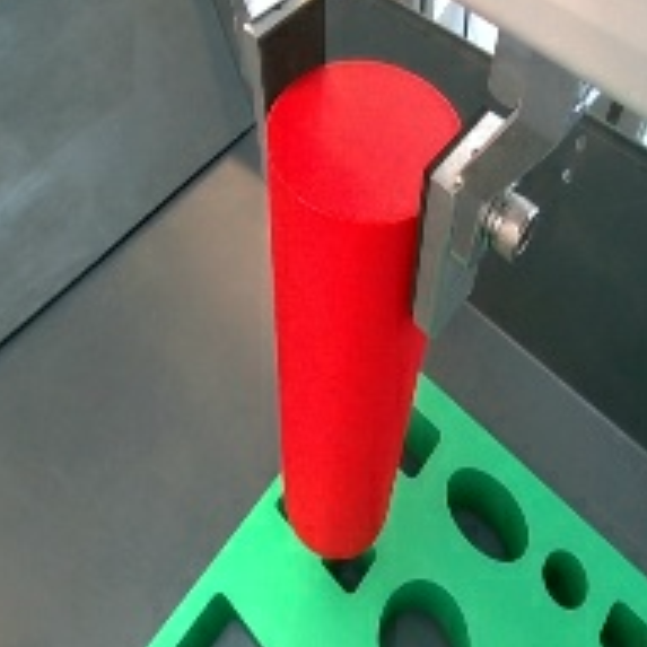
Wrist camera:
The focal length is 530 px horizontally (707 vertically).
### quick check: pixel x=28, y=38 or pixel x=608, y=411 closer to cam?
pixel x=608, y=411

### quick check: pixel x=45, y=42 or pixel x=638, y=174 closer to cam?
pixel x=638, y=174

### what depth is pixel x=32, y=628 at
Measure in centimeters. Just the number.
35.9

